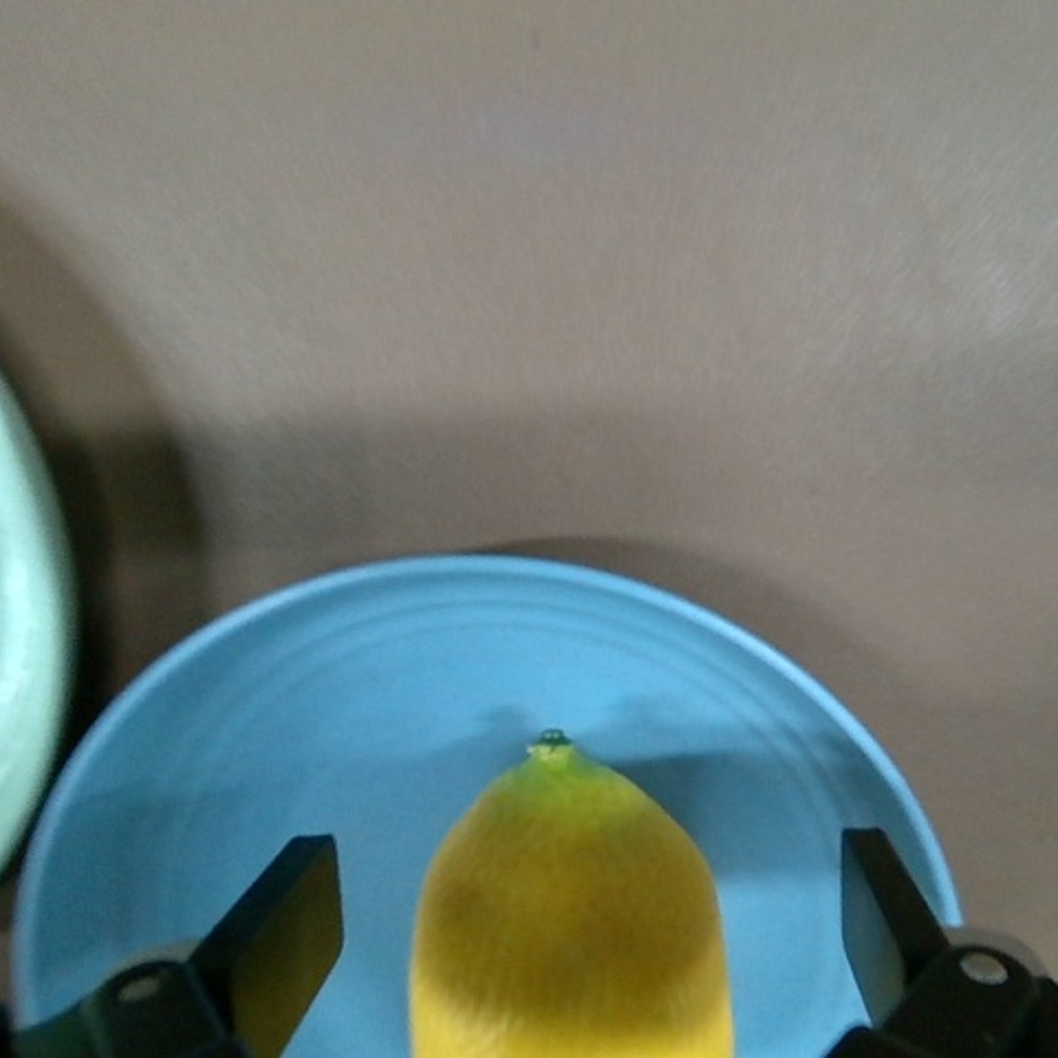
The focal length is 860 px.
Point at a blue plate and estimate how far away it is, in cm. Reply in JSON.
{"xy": [225, 750], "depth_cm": 18.2}
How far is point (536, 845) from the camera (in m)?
0.15
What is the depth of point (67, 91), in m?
0.17
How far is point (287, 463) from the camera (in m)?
0.18
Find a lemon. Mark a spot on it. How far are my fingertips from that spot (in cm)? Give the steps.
Where the fingertips would meet: pixel (592, 843), depth: about 16.4 cm
Lemon: pixel (569, 909), depth: about 14.1 cm
Ahead = object depth - fingertip depth = 14.1 - 16.4 = -2.3 cm
Right of the fingertips: about -0.2 cm
Down from the fingertips: about 0.3 cm
Total distance = sqrt(ahead^2 + right^2 + down^2) = sqrt((-2.3)^2 + (-0.2)^2 + 0.3^2) = 2.3 cm
